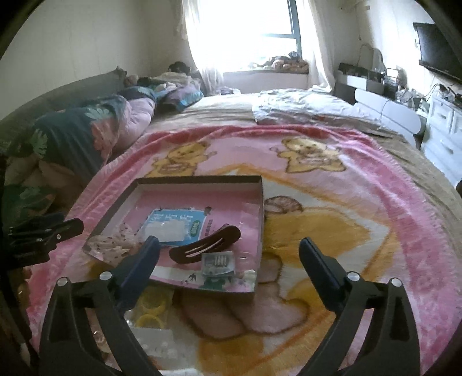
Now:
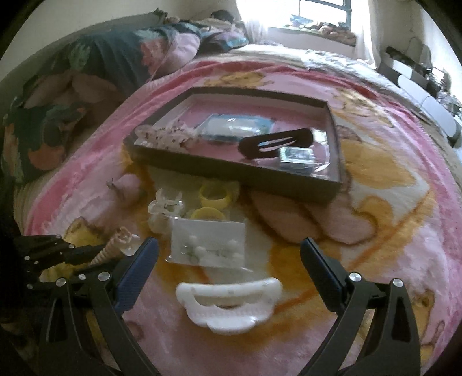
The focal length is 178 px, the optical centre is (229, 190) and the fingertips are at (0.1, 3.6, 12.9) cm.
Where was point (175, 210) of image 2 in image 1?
[125, 315]
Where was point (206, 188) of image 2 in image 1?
[147, 295]
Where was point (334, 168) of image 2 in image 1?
[253, 272]
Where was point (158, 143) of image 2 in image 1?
[105, 258]
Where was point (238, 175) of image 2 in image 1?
[169, 287]
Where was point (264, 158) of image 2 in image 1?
[193, 262]
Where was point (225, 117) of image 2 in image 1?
[164, 214]
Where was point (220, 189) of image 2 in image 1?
[158, 296]
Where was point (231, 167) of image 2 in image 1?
[161, 283]
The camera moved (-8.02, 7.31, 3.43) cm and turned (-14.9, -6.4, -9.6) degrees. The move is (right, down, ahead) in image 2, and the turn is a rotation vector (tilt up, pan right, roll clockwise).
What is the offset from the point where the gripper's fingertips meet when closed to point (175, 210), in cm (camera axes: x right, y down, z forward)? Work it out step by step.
Match in image 1: (125, 315)
Lens distortion: too large to triangulate
Estimated depth ≈ 16.4 cm
Right of the camera ≈ -5.1 cm
Down from the camera ≈ 2.0 cm
Offset = (right, down, depth) - fingertips = (-5.1, 2.0, 16.4) - (0.1, 3.6, 12.9) = (-5.2, -1.6, 3.5) cm
Between the fingers? no
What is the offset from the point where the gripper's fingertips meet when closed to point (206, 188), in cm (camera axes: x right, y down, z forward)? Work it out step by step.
Match in image 1: (147, 295)
Lens distortion: too large to triangulate
Estimated depth ≈ 19.8 cm
Right of the camera = (x - centre x) · depth / focal length = (206 - 229) · 19.8 / 178 = -2.6 cm
Down from the camera = (y - centre y) · depth / focal length = (188 - 190) · 19.8 / 178 = -0.2 cm
Offset = (right, down, depth) - fingertips = (-2.6, -0.2, 19.8) - (0.1, 3.6, 12.9) = (-2.7, -3.8, 6.9) cm
Between the fingers? no
